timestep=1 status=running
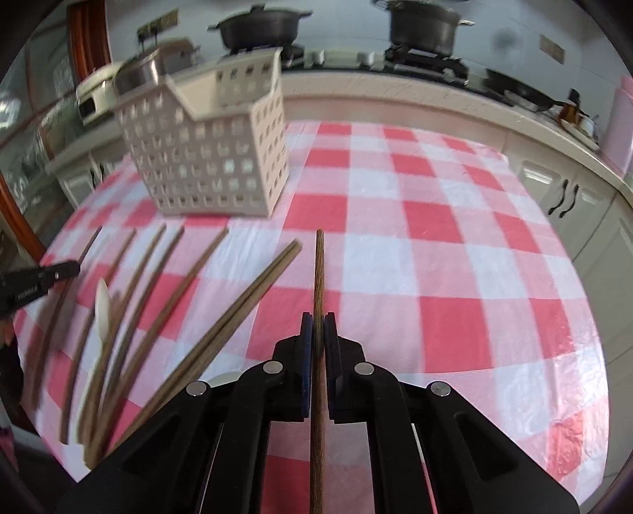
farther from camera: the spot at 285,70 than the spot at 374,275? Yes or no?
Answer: Yes.
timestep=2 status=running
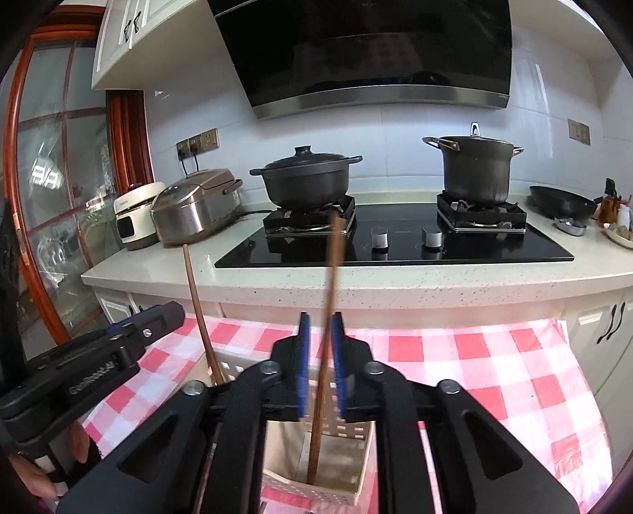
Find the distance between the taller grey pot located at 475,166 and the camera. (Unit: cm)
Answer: 44.0
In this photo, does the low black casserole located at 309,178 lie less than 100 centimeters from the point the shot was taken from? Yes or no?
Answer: Yes.
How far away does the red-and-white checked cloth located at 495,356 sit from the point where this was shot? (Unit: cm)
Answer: 28.3
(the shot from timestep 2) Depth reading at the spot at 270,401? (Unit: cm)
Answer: 6.4
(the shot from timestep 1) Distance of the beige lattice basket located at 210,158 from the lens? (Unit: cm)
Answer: 17.4
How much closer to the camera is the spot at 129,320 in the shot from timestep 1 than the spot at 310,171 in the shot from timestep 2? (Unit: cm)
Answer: 37.0
